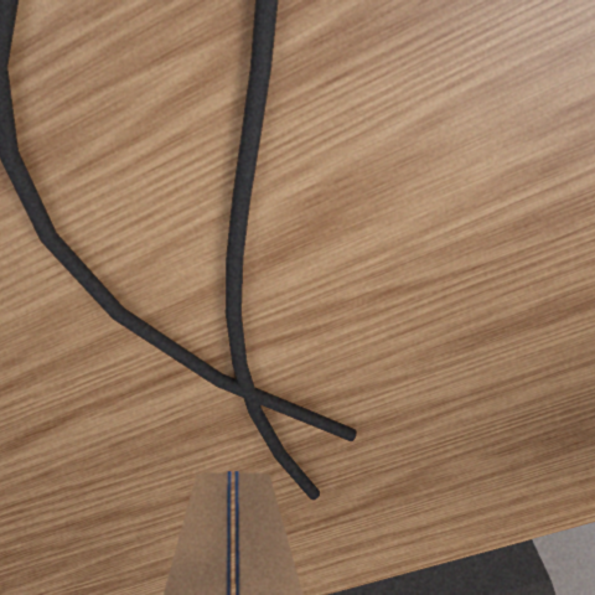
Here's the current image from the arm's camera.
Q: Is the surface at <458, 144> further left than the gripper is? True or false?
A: false
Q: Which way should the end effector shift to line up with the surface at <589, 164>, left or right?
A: right
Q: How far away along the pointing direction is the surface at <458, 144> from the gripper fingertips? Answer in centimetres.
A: about 10.5cm
